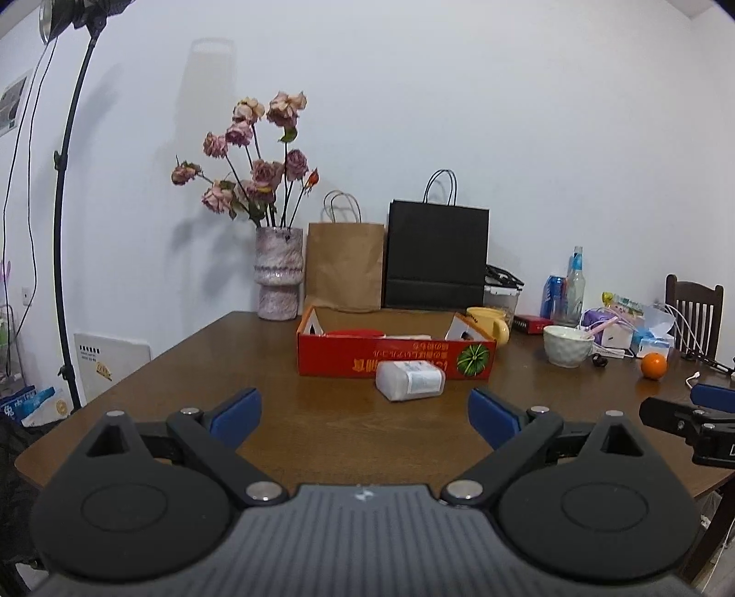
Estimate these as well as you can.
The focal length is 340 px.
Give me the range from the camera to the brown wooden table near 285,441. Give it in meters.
~0.353 meters.
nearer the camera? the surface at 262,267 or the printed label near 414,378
The printed label near 414,378.
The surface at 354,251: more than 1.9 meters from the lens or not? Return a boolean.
False
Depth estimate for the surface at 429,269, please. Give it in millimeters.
~846 millimeters.
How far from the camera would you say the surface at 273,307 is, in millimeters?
~871 millimeters.
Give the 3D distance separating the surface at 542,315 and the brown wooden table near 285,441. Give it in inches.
~35.1 inches.
